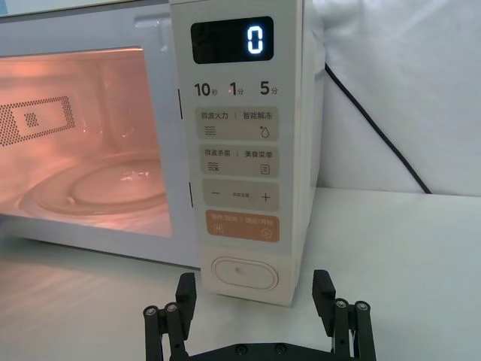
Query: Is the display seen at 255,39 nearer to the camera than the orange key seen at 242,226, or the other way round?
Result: the display
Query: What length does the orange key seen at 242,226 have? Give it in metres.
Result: 0.059 m
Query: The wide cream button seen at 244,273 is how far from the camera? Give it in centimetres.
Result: 24.8 cm
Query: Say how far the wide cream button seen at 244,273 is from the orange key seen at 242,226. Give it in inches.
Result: 1.8 in
